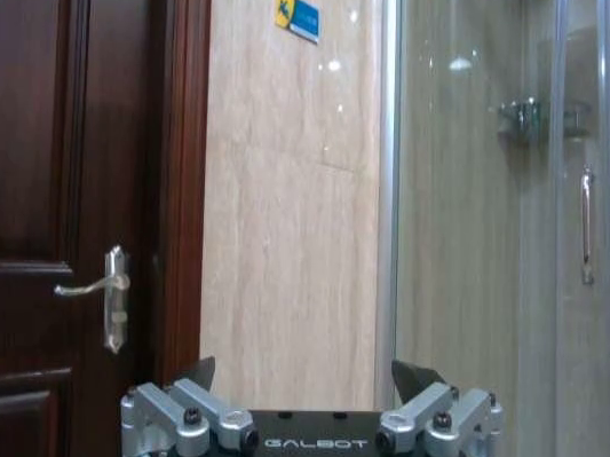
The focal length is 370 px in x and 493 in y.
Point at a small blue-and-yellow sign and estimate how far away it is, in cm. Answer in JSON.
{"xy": [296, 17], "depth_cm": 81.5}
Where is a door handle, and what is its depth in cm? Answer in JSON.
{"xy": [116, 282], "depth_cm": 66.4}
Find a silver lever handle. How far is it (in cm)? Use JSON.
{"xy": [586, 179], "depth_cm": 64.4}
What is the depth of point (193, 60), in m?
0.657
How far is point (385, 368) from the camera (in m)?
0.931
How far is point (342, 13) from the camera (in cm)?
90.0
